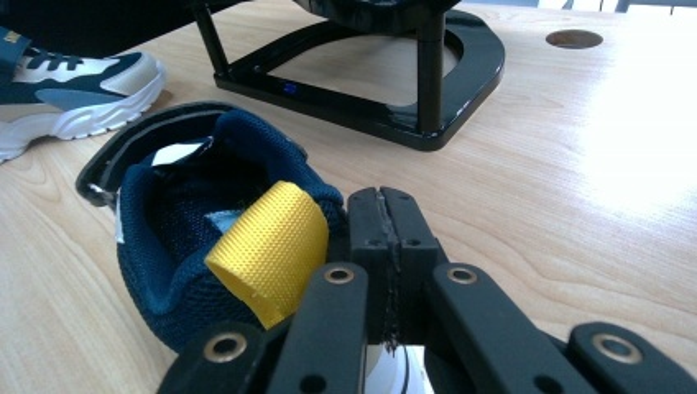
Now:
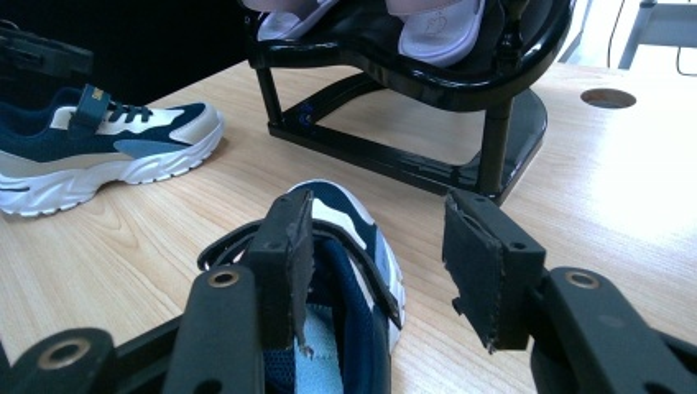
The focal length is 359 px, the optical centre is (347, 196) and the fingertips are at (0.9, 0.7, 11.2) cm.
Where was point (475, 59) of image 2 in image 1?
out of view
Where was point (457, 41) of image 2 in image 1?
out of view
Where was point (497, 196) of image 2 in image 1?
[439, 134]
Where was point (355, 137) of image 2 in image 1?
[304, 84]
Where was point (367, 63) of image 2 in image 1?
out of view
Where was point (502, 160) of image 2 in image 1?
[440, 92]
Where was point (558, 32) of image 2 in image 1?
out of view
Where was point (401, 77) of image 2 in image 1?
[331, 2]
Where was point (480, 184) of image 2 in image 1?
[421, 122]
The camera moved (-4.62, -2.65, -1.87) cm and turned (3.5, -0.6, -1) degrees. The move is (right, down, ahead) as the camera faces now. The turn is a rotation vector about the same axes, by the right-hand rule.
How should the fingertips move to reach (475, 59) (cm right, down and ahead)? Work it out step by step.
Match in image 1: out of view, so can't triangulate
Depth by eye ≈ 22.8 cm
Right of the camera = (x - centre x) * depth / focal length = (475 - 347) * 22.8 / 359 = 8.1 cm
Down from the camera = (y - centre y) * depth / focal length = (59 - 196) * 22.8 / 359 = -8.7 cm
Offset = (right, down, depth) - fingertips = (8.1, -8.7, 22.8) - (0.9, 0.7, 11.2) = (7.2, -9.4, 11.6) cm
If I closed now, would that point be between the fingertips? no
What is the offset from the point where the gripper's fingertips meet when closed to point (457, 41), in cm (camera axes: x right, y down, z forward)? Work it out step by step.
Match in image 1: out of view, so can't triangulate
Depth by eye ≈ 23.0 cm
Right of the camera = (x - centre x) * depth / focal length = (457 - 347) * 23.0 / 359 = 7.0 cm
Down from the camera = (y - centre y) * depth / focal length = (41 - 196) * 23.0 / 359 = -9.9 cm
Offset = (right, down, depth) - fingertips = (7.0, -9.9, 23.0) - (0.9, 0.7, 11.2) = (6.1, -10.6, 11.8) cm
If I closed now, would that point be between the fingertips? no
